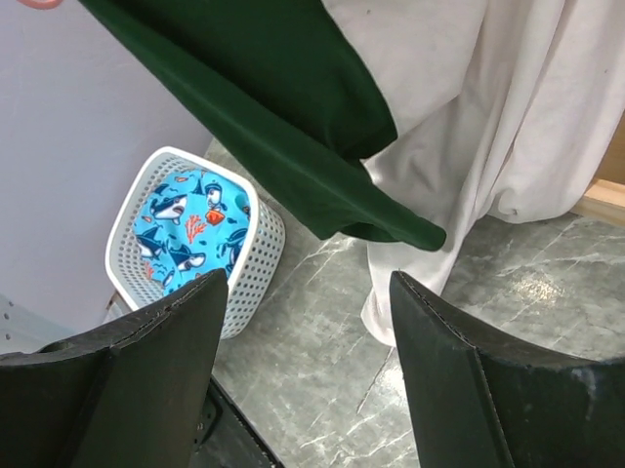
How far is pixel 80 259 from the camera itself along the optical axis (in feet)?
2.30

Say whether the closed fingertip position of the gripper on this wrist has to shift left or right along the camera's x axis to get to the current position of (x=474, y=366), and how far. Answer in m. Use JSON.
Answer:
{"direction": "right", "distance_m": 0.032}

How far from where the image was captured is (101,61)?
1.987 feet

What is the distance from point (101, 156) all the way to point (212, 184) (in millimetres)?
263

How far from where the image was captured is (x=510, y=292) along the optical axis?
0.35 meters

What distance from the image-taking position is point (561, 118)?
0.27 meters

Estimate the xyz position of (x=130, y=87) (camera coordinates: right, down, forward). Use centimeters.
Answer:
(-32.3, -24.7, 64.7)

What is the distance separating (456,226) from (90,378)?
0.33 meters

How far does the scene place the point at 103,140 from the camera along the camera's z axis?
2.137 feet

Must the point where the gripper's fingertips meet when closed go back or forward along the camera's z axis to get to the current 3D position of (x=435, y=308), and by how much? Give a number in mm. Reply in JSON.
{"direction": "back", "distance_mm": 47}

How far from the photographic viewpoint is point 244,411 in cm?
49.4

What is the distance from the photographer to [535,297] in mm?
335

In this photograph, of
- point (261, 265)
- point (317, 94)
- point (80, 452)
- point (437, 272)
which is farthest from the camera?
point (261, 265)

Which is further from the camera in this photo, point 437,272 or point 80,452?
point 437,272

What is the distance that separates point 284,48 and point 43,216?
0.61 m

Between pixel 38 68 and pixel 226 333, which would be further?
pixel 38 68

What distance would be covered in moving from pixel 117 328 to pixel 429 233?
254 millimetres

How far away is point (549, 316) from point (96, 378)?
1.159ft

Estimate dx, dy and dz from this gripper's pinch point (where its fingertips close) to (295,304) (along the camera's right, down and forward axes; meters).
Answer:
(-0.026, 0.075, 0.345)

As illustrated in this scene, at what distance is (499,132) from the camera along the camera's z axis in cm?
28.6

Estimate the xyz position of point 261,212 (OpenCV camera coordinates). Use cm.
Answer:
(-7.4, -2.5, 48.4)

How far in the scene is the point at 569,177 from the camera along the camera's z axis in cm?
29.4

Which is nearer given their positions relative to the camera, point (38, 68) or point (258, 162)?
point (258, 162)

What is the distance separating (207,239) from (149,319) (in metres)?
0.49

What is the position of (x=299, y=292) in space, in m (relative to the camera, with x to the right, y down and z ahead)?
(-0.027, 0.077, 0.496)

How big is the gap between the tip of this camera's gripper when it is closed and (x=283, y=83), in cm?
14.3

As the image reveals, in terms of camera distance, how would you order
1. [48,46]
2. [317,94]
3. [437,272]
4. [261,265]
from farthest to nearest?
[48,46]
[261,265]
[437,272]
[317,94]
